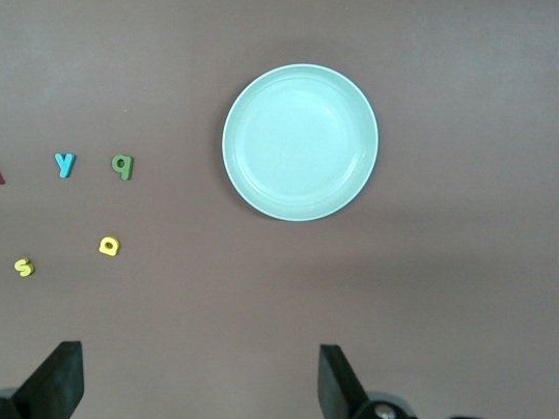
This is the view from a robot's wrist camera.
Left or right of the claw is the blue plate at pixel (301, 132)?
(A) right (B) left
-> (A) right
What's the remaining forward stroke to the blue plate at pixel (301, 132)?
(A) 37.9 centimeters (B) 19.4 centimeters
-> (A) 37.9 centimeters
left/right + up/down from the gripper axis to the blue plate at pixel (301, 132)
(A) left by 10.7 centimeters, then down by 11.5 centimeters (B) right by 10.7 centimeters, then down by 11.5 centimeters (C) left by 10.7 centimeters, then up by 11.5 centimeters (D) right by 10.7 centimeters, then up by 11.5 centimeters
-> (D) right by 10.7 centimeters, then up by 11.5 centimeters
